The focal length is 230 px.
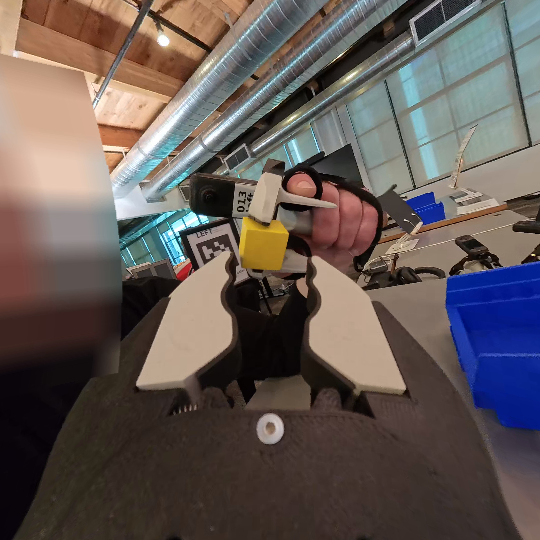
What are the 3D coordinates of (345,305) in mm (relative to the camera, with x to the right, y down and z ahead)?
(30, 14, 90)

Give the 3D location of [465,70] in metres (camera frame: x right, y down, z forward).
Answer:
(3.062, -3.129, 3.552)

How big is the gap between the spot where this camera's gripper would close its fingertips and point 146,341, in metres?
0.087

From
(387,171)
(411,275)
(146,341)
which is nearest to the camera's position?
(146,341)

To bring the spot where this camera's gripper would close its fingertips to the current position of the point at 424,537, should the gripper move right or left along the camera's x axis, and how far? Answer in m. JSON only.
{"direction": "right", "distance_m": 0.025}

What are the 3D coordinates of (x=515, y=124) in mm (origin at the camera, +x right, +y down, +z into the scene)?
(3789, -2242, 3490)

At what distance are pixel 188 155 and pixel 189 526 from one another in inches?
185.55

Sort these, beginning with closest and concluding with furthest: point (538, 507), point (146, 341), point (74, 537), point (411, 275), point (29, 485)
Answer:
point (74, 537) → point (146, 341) → point (538, 507) → point (29, 485) → point (411, 275)

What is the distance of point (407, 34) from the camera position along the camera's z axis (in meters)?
3.175

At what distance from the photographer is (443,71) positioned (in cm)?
365.8

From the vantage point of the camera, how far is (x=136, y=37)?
7.769 feet

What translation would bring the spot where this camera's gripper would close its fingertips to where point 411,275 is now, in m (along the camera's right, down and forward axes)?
(0.549, 0.030, 0.738)

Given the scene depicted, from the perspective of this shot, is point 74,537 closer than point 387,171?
Yes

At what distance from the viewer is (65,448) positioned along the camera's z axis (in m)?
0.050

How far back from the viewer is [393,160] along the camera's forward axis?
4342 mm

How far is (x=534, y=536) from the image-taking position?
17.4 centimetres

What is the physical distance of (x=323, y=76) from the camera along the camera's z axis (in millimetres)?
3892

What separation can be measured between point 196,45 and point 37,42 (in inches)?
61.67

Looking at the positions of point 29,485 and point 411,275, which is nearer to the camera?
point 29,485

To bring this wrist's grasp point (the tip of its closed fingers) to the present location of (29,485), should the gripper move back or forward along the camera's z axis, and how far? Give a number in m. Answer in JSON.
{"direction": "forward", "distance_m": 0.101}

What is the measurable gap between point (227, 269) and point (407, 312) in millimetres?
547

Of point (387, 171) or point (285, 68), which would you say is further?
point (387, 171)

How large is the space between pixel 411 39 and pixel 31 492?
505.4 centimetres

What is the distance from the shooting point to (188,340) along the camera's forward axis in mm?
75

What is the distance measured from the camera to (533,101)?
3.337 meters
